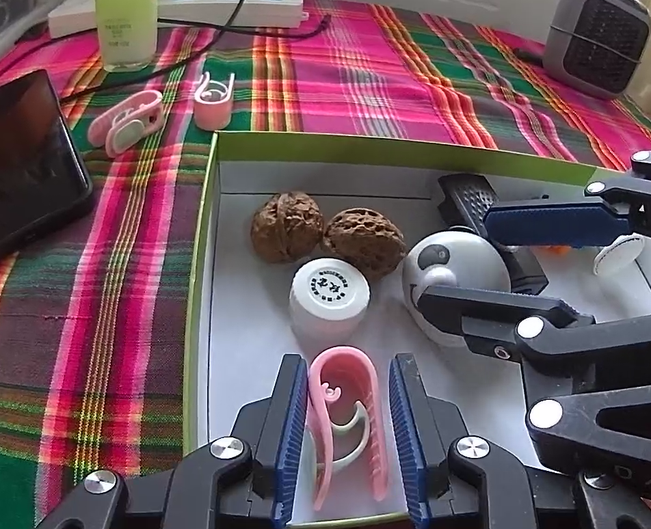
Prompt: I need the actual distance from pixel 576,506 to pixel 8,433, not the on-screen one. Use a full sentence.
Response: As the crow flies, pixel 576,506 to pixel 8,433 is 167 millimetres.

Prompt: Does pixel 224,137 appear closer to the camera than pixel 576,506 in this picture? (yes/no)
Response: no

Prompt: Tell me how far it is between pixel 308,508 and pixel 437,410. Use a full sentence.
Response: Going straight from pixel 308,508 to pixel 437,410 covers 54 millimetres.

Prompt: am i right that pixel 8,433 is further from camera than pixel 47,37
(yes/no)
Response: no

Prompt: If you measured from the camera, would pixel 155,164 or pixel 308,508 be closer? Use a full sentence.
Response: Between pixel 308,508 and pixel 155,164, the nearer to the camera turns out to be pixel 308,508.

Prompt: Compute the depth of pixel 437,410 in camera coordinates. Use a full sentence.
Response: From the lens, pixel 437,410 is about 93 millimetres away.

Prompt: Between pixel 155,164 and pixel 47,37, how far is it? Use a full sentence.
Response: The 3D distance between pixel 47,37 and pixel 155,164 comes to 281 millimetres.

